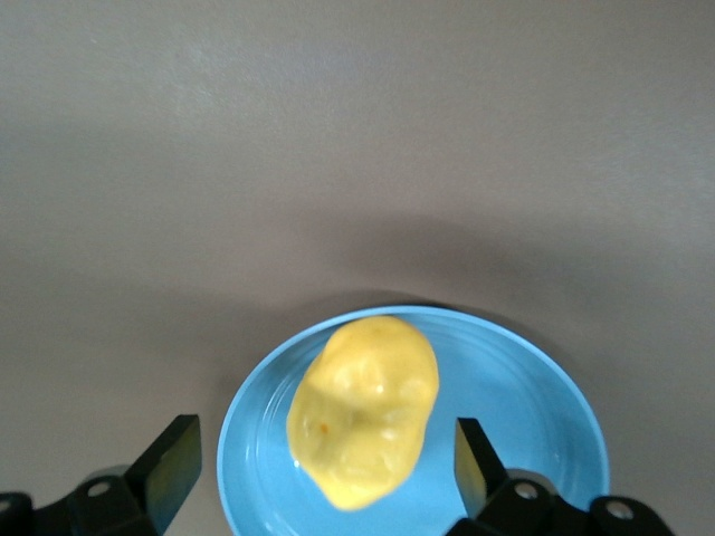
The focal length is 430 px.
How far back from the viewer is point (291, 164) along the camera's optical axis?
8.25 inches

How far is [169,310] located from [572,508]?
0.204 m

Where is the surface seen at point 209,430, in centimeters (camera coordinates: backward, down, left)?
(-24.7, 9.3, 8.7)

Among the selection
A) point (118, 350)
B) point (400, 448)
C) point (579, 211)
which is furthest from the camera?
point (118, 350)

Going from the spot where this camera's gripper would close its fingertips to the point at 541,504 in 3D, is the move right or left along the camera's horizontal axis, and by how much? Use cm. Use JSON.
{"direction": "right", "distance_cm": 5.3}

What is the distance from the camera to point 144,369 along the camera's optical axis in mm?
241

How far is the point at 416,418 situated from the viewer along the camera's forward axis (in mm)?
183

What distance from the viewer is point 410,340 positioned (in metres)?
0.183

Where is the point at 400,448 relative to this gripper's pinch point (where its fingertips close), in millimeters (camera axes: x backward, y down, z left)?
(-19, 16, -28)

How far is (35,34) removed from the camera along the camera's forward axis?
20.5 cm

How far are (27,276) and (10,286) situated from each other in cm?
1.2

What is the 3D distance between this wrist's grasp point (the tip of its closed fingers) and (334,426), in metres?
0.020

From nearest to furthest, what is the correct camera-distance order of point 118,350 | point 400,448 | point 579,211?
point 400,448, point 579,211, point 118,350

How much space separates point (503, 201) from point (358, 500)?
0.152 metres

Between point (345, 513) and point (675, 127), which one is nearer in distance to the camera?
point (675, 127)

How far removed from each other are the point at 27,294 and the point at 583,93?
30.3 centimetres

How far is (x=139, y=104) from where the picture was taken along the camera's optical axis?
209 mm

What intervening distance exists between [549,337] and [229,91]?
199 millimetres

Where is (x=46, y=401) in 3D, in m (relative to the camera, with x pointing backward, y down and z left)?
(-0.251, 0.077, 0.184)

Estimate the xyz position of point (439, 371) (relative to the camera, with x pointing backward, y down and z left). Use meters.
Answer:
(-0.217, 0.051, -0.040)

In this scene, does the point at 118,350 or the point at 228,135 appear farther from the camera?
the point at 118,350

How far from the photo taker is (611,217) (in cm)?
20.4

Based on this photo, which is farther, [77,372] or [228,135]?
[77,372]

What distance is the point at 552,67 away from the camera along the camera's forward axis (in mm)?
191

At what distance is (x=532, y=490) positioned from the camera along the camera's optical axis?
0.102 metres

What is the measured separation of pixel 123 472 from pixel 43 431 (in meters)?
0.195

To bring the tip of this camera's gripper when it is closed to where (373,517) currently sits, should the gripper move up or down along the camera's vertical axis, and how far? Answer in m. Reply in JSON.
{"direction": "down", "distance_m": 0.080}
